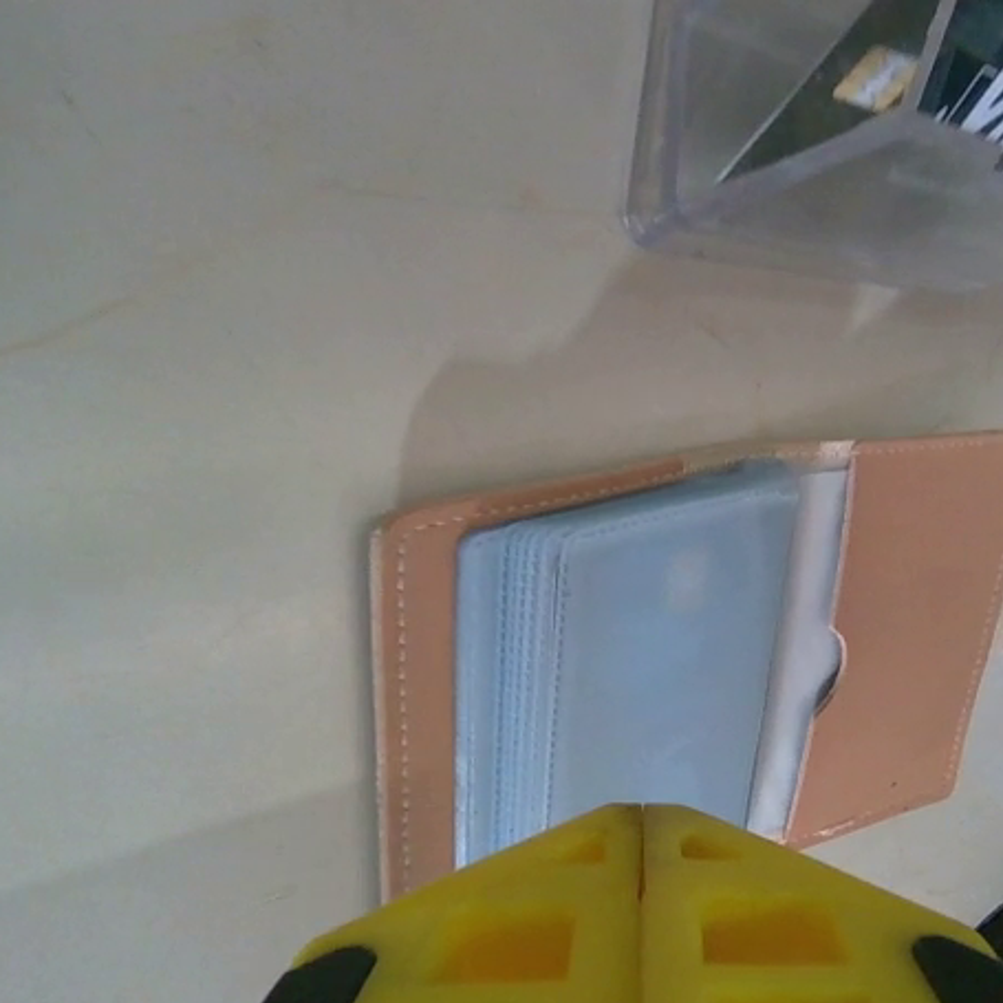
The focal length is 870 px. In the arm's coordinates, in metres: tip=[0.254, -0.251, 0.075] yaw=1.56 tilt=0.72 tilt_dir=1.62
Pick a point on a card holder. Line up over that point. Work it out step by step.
Card holder: pixel (904, 618)
Going straight down, the gripper lands at: (418, 664)
Error right in the picture: about 0.115 m
Error up in the picture: about -0.032 m (measured parallel to the ground, though from here the point appears above the landing spot)
Picture right, in the arm's axes = (cos(yaw), sin(yaw)) = (cos(1.56), sin(1.56)) = (0.011, 1.000)
Picture up, in the arm's axes = (-sin(yaw), cos(yaw)) = (-1.000, 0.011)
Move = error right * picture right + error up * picture up = 0.115 * (0.011, 1.000) + (-0.032) * (-1.000, 0.011) = (0.033, 0.115) m
Target = tip + move = (0.254, -0.251) + (0.033, 0.115) = (0.287, -0.136) m
Distance to move = sqrt(0.033^2 + 0.115^2) = 0.120 m
Lined up before moving (within 0.02 m)? 0.120 >= 0.02, so no
